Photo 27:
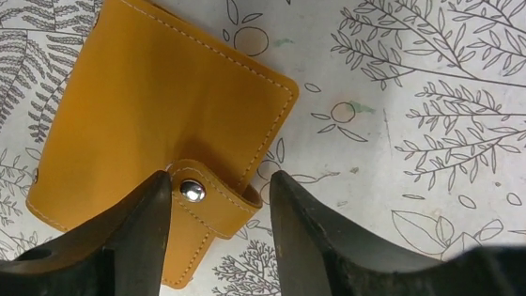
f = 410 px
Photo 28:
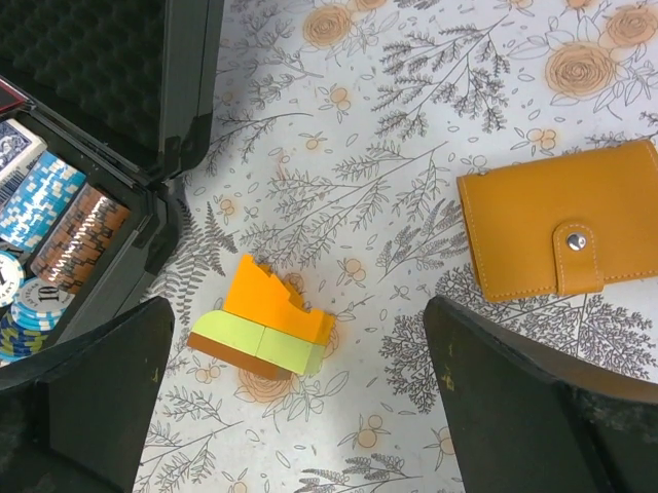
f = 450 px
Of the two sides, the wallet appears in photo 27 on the left.
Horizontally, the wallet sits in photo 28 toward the right.
